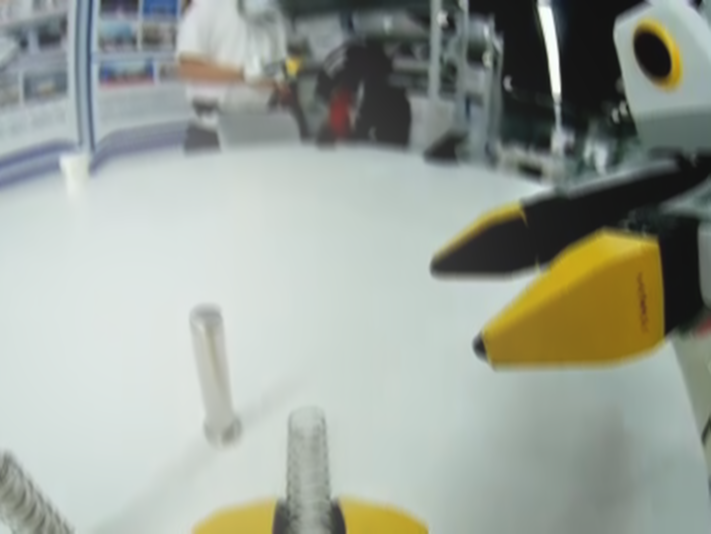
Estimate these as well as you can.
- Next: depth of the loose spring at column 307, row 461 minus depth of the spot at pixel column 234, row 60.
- around -104.6 centimetres
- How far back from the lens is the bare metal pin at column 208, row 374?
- around 11.8 centimetres
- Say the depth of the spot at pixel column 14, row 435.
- around 10.3 centimetres
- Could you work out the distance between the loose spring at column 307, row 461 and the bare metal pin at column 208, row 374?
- around 5.1 centimetres
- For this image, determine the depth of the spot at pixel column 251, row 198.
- around 51.7 centimetres
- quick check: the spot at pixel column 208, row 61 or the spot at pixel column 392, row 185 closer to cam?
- the spot at pixel column 392, row 185
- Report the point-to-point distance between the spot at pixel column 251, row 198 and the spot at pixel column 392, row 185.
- around 28.9 centimetres
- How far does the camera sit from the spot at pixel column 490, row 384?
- around 18.6 centimetres
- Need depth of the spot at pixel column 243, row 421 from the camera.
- around 14.4 centimetres
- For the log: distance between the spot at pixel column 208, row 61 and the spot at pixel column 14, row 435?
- around 137.2 centimetres
